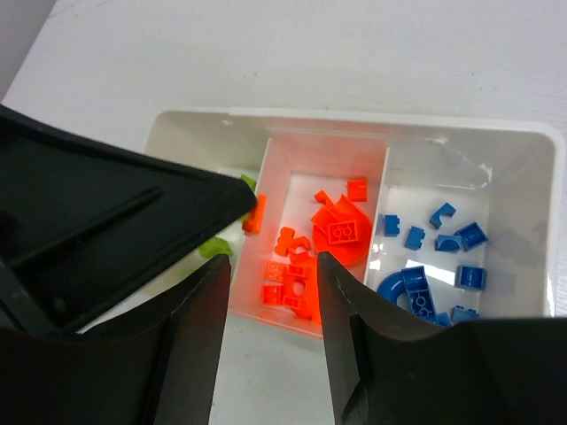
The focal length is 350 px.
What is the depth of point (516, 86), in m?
0.285
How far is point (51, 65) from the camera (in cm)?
47.9
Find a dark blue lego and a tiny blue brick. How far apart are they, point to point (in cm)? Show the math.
Dark blue lego: pixel (469, 278), depth ≈ 24.7 cm
Tiny blue brick: pixel (457, 314), depth ≈ 24.3 cm
Difference across the image ≈ 2.7 cm
Depth difference = 24.7 − 24.3 = 0.4 cm
Straight-line distance = √(difference across the image² + depth difference²) = √(2.7² + 0.4²) = 2.7 cm
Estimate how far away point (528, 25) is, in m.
0.297
